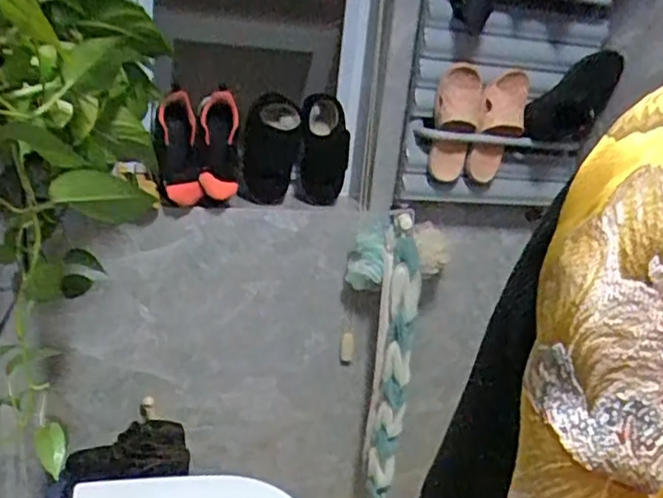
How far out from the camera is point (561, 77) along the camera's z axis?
1.492 m

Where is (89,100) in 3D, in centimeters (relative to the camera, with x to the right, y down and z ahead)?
(-29.4, -18.0, 80.2)

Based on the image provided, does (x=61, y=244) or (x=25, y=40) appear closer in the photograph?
(x=25, y=40)

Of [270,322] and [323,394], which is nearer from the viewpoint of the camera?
[270,322]

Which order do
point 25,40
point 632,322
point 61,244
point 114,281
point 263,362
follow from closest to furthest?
1. point 632,322
2. point 25,40
3. point 61,244
4. point 114,281
5. point 263,362

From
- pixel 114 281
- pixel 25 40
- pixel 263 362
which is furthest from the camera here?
pixel 263 362

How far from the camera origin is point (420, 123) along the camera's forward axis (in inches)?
57.07

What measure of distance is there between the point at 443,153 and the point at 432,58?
20.7cm

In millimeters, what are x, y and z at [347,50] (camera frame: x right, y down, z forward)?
(39, -496, 1649)

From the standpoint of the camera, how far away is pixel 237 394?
1624 millimetres

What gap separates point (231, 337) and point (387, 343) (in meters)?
0.377

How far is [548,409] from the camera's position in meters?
0.207

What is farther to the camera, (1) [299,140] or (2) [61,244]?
(1) [299,140]

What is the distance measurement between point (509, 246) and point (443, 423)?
500 mm

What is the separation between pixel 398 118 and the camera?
1.571 metres

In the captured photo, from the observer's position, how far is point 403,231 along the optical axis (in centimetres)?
152.9

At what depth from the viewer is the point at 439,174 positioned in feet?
4.895

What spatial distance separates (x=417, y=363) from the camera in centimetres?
169.5

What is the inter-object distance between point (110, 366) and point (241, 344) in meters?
0.306

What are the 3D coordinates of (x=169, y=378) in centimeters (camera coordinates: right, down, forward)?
(-38.6, 30.8, 156.6)

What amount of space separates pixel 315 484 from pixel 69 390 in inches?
27.08

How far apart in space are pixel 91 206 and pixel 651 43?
1.123 m

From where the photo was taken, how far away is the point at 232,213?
1.496m
